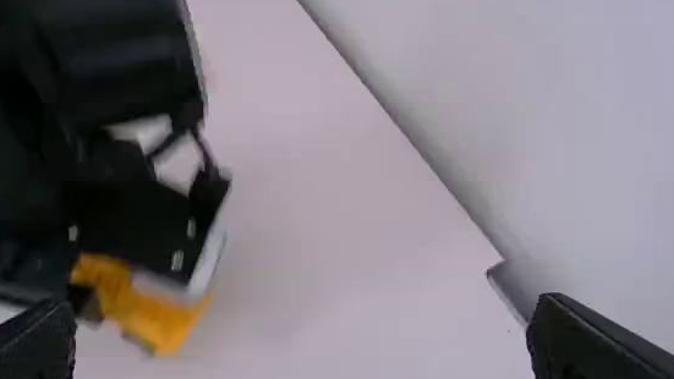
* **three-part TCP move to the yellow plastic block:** 9.3 cm left, 16.5 cm down and 15.7 cm forward.
